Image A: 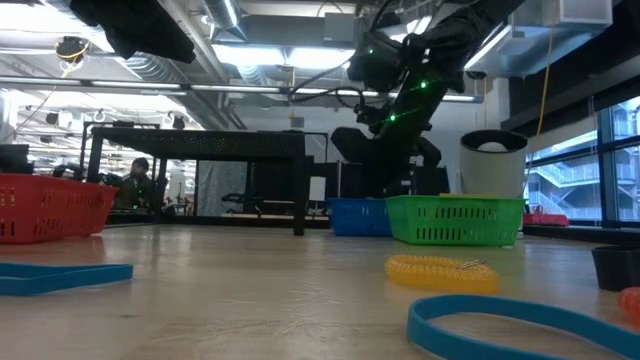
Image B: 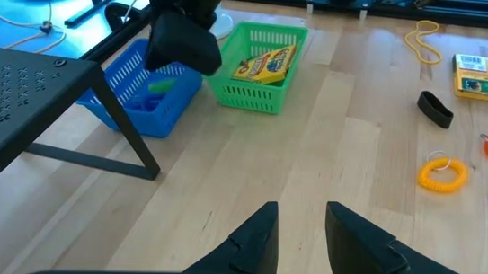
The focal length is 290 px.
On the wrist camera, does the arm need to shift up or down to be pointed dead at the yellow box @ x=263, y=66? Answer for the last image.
up
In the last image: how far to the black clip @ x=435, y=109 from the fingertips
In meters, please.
0.354 m
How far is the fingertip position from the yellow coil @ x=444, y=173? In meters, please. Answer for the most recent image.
0.293 m
